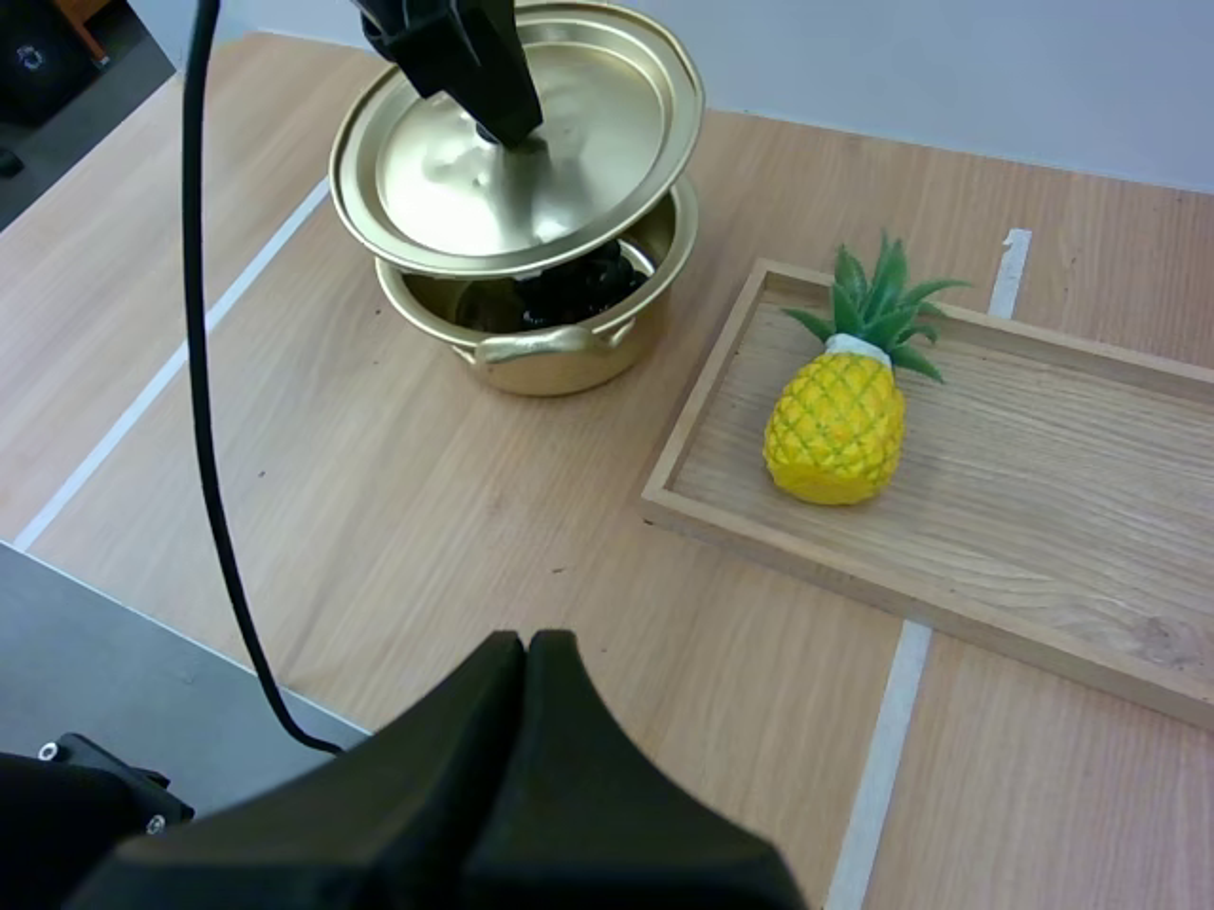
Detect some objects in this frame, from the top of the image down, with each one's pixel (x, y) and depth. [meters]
- black object: [473, 52], 0.237 m
- black object: [581, 289], 0.369 m
- gold metal pot: [590, 353], 0.330 m
- yellow toy pineapple: [835, 433], 0.301 m
- wooden tray: [1049, 505], 0.334 m

